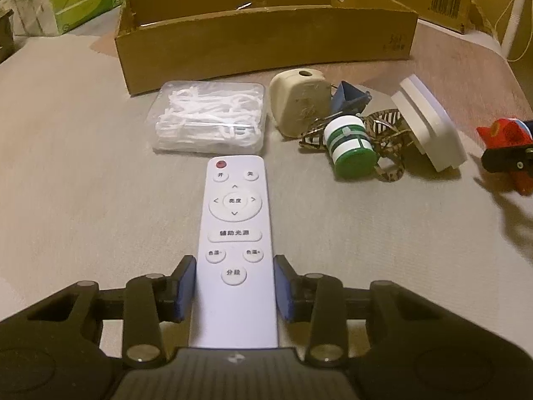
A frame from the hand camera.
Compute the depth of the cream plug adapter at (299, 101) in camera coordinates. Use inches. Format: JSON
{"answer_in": 8.5}

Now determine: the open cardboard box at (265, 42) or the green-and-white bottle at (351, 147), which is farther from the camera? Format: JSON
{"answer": "open cardboard box"}

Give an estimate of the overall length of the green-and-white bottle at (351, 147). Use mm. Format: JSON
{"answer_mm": 46}

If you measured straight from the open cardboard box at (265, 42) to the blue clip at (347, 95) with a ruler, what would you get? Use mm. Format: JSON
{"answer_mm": 108}

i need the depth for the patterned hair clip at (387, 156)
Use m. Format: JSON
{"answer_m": 0.214}

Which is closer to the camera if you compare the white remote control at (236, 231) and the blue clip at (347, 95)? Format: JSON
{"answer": "white remote control"}

